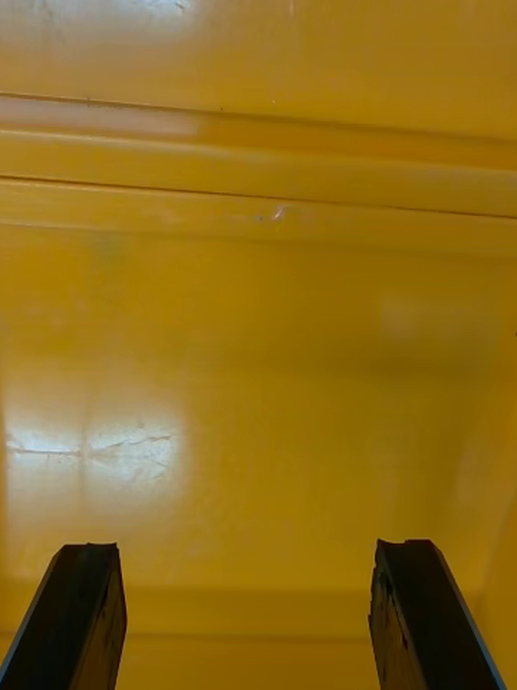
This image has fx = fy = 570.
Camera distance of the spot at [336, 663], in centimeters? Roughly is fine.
around 36 centimeters

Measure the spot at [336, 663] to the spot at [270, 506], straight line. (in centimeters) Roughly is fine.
around 12 centimeters

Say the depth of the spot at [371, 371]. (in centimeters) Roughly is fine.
around 28 centimeters

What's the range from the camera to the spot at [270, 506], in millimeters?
around 318 millimeters

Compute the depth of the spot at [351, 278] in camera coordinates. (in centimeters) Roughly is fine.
around 26 centimeters

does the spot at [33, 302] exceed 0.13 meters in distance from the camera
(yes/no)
yes

